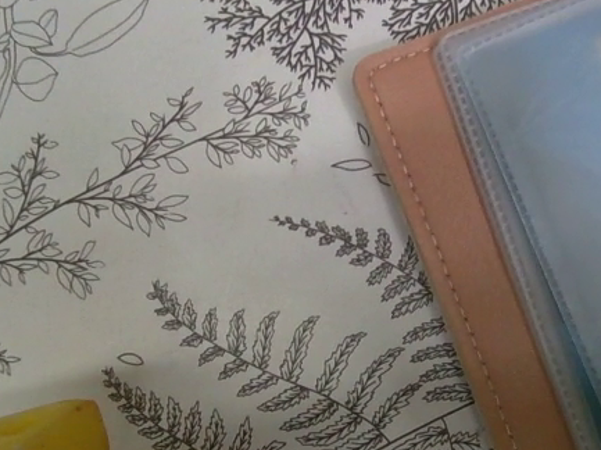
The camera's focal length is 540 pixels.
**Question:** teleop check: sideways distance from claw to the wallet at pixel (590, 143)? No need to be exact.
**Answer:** About 4 cm to the right.

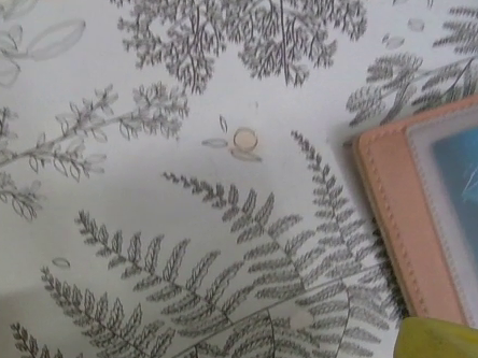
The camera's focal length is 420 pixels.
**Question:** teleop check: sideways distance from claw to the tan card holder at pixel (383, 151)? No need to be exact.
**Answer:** About 6 cm to the right.

